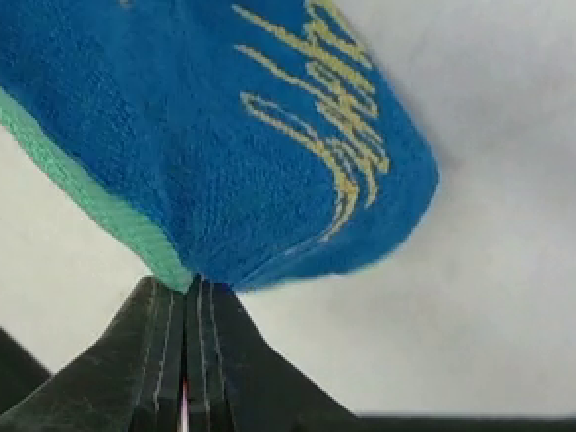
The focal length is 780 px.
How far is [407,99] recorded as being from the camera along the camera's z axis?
312 mm

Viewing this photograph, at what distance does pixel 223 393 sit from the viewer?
0.086m

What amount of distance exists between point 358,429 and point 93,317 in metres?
0.347

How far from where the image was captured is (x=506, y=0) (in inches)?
11.64

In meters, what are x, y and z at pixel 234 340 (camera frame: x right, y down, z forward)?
(-0.007, 0.017, 0.105)

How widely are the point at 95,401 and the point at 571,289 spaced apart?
273mm

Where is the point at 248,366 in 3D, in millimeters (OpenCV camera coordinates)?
(-5, 18, 96)

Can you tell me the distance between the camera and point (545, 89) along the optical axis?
30.2cm

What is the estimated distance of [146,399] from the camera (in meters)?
0.084

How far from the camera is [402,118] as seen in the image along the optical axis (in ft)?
0.990

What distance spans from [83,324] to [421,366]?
157 mm

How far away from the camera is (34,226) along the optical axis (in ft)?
1.171

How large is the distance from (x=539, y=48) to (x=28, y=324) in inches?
10.26

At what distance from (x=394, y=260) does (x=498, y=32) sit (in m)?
0.099

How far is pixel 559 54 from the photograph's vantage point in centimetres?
29.8

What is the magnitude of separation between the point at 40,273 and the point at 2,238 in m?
0.025

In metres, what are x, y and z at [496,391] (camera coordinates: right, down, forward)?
(0.086, 0.073, 0.339)

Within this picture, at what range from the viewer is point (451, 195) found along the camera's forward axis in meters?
0.320
